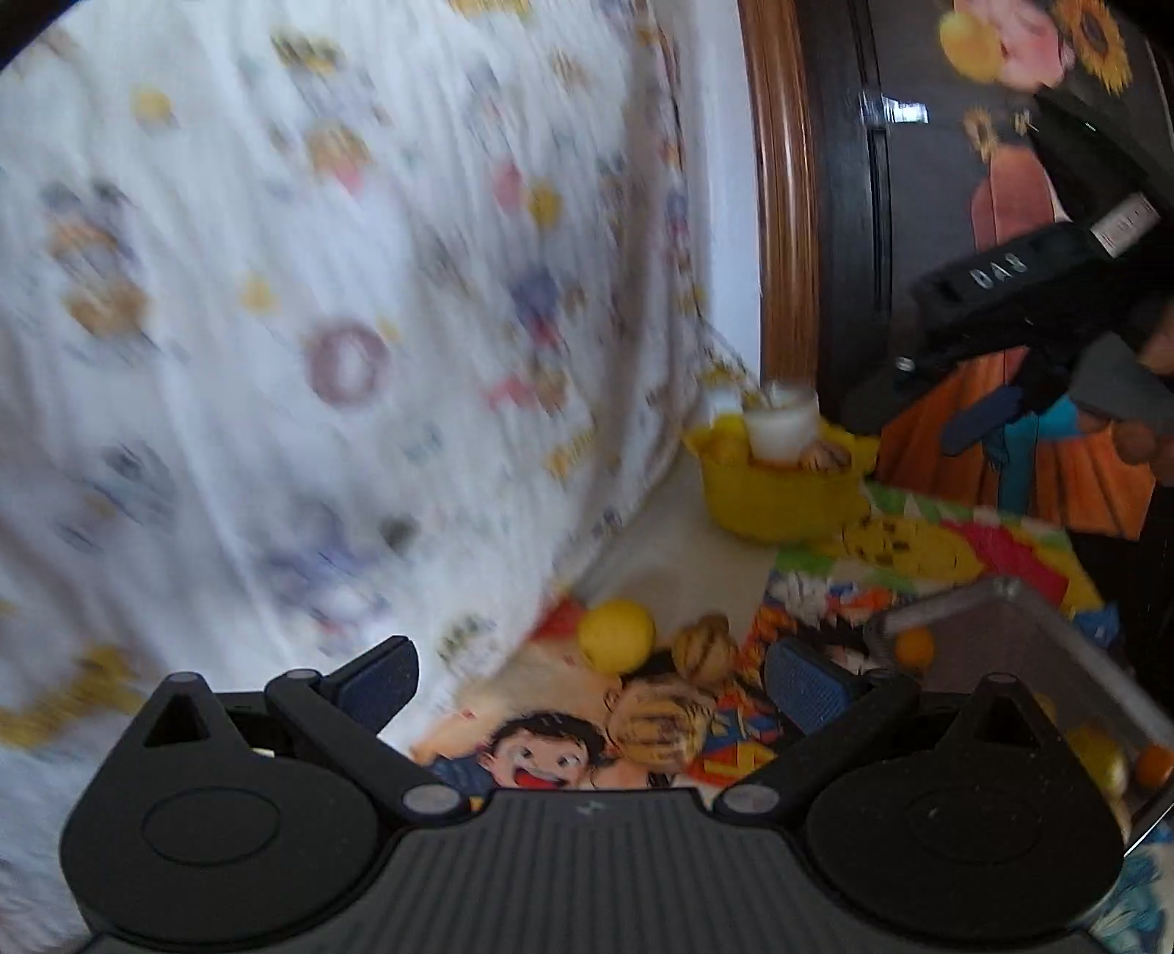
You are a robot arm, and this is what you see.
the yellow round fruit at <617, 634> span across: 57 mm
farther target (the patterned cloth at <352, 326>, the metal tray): the metal tray
